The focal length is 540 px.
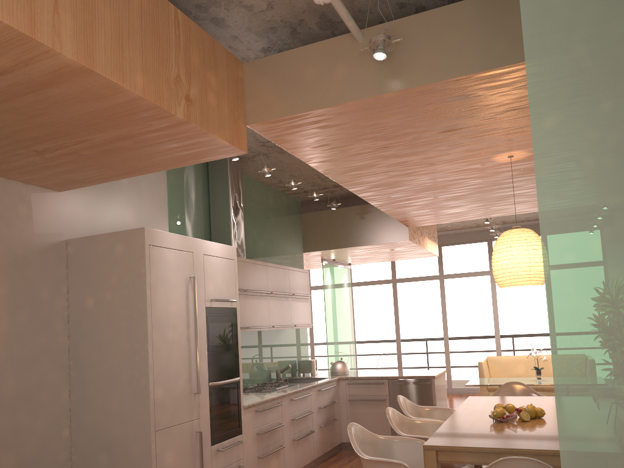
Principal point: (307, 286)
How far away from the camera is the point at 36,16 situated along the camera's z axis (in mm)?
1935

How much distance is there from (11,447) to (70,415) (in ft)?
1.58

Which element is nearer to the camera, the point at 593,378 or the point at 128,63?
the point at 593,378

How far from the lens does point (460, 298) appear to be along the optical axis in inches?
440

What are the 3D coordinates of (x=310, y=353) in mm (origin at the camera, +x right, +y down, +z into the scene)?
(54, 1551, 12474)

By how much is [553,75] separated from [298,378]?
5610 millimetres

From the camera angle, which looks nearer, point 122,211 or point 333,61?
point 333,61

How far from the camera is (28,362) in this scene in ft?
11.7

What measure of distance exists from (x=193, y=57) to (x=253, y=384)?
161 inches

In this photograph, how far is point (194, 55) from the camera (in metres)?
2.84

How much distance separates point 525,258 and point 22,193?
3581 mm

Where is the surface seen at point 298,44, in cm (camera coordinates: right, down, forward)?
(-6, -159, 355)

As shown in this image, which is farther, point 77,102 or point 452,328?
point 452,328

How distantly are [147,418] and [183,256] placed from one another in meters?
1.20

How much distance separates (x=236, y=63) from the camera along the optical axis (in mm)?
3259

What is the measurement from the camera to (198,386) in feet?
13.1

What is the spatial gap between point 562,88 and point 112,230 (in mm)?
3626

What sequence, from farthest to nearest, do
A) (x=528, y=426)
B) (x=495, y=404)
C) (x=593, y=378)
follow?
(x=495, y=404), (x=528, y=426), (x=593, y=378)

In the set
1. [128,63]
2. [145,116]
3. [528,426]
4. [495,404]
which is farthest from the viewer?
[495,404]

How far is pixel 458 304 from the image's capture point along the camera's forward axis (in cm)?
1117

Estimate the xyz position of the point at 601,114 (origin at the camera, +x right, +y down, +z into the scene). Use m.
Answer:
(0.86, -0.51, 1.58)

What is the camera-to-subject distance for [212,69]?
300 cm

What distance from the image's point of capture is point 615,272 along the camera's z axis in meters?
1.55
